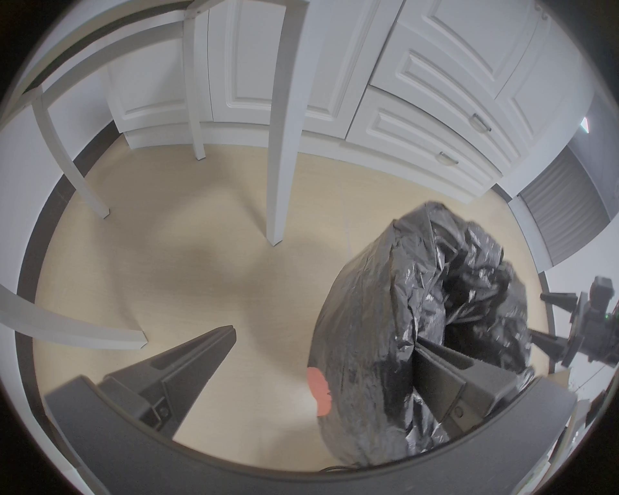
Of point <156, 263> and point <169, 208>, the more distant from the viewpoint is point <169, 208>.
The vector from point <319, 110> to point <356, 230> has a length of 34.7 cm.
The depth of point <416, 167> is 53.3 cm.
